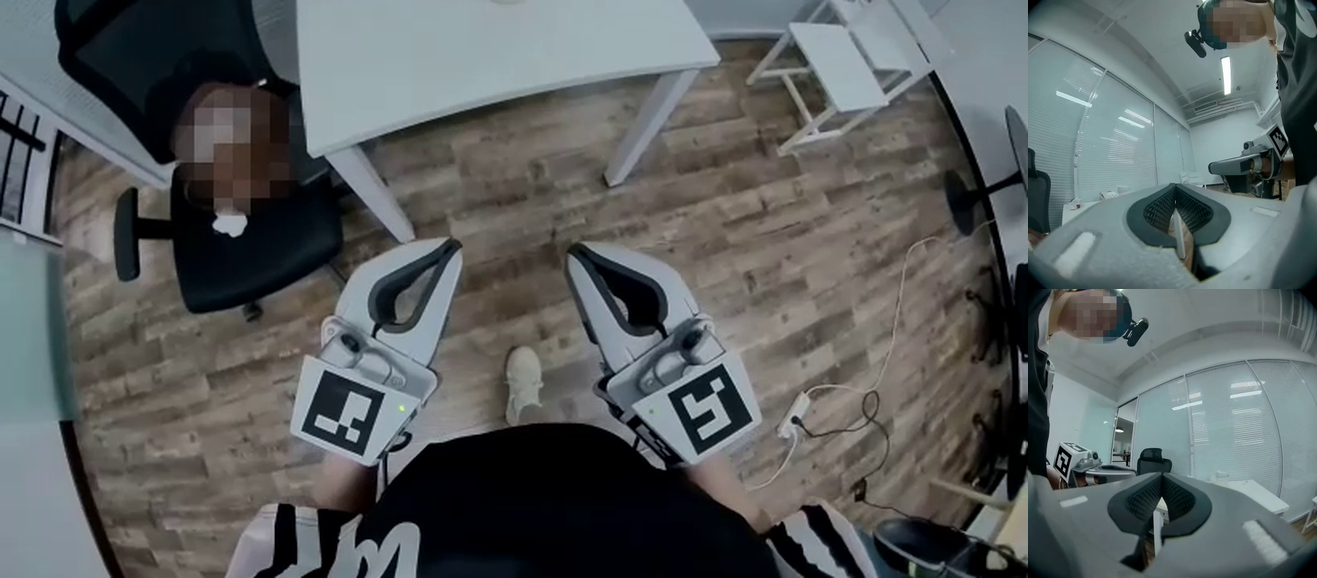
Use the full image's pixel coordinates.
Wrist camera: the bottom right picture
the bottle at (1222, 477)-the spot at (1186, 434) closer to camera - The bottle at (1222, 477)
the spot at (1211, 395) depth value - 1.09 metres
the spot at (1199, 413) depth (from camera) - 1.12 metres
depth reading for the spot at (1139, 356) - 1.60 metres
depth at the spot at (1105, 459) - 1.71 metres
